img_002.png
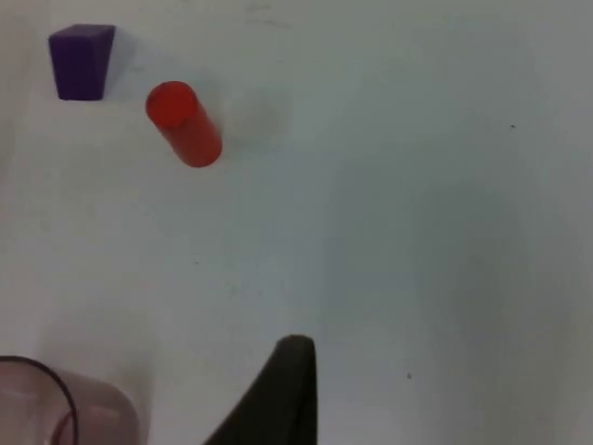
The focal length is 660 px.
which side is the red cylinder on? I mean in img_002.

Left.

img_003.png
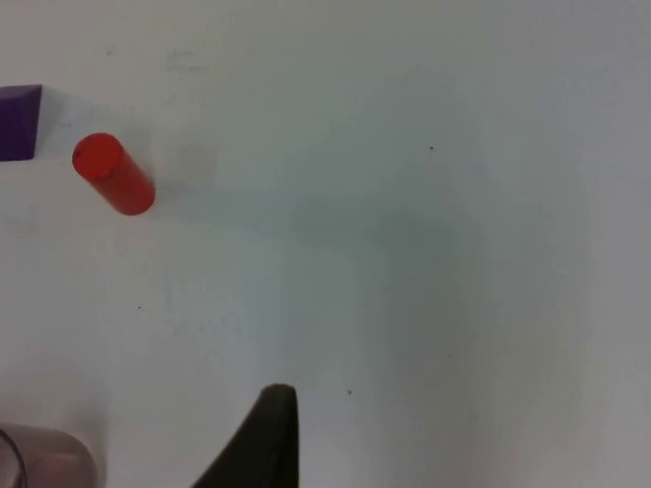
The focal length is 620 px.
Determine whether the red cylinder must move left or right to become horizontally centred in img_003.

Right.

